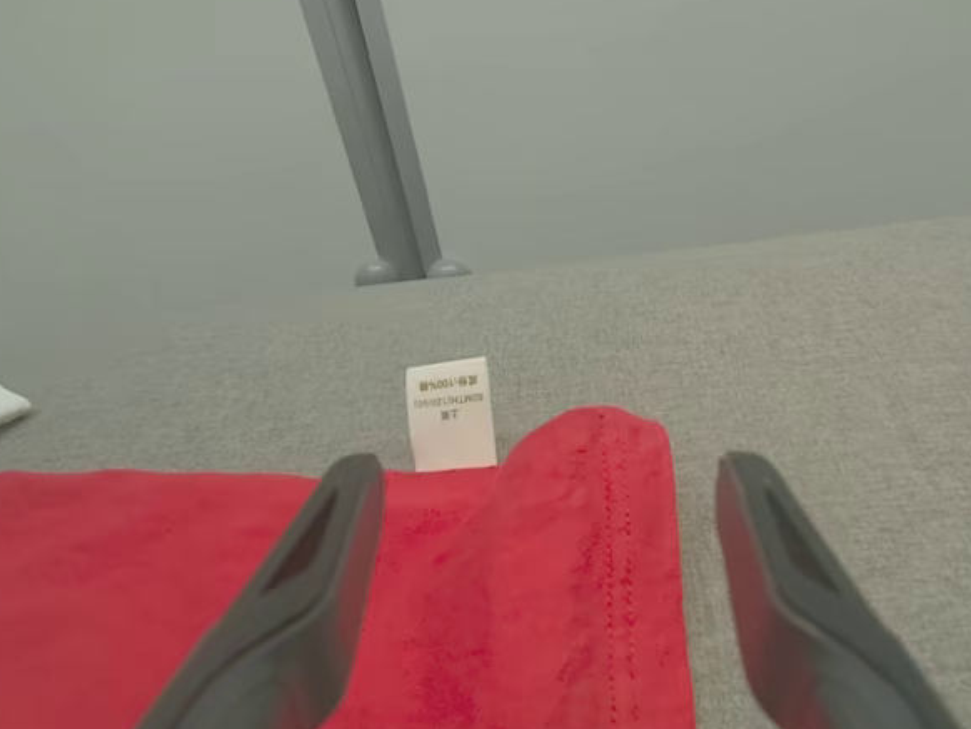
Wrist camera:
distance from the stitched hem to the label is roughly 10 cm
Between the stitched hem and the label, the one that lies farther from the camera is the label.
